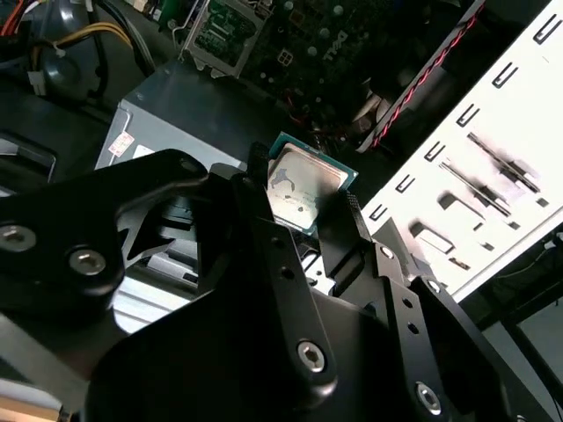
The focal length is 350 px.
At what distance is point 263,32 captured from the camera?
28.1 centimetres

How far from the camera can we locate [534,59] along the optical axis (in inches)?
6.06

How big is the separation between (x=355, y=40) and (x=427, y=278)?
9.31 inches

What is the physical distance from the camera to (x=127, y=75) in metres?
0.308

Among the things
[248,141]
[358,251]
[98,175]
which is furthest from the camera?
[248,141]

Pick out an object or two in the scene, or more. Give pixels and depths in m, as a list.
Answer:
- cpu (303, 185): 0.146 m

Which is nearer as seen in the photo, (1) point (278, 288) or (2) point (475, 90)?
(1) point (278, 288)

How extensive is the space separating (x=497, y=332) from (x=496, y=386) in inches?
78.95

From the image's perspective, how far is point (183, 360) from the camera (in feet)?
0.199

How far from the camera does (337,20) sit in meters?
0.279

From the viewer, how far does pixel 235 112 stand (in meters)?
0.250

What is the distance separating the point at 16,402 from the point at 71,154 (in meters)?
0.924

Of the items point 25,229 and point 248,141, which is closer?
point 25,229

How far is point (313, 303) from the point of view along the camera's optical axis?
76 mm

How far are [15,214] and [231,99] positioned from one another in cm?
22.1

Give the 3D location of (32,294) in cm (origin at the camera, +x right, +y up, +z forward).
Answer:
(-4.1, -1.4, 5.7)

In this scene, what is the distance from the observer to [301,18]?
0.273 m

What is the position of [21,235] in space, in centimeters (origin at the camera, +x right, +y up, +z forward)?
(-4.7, -0.5, 6.2)
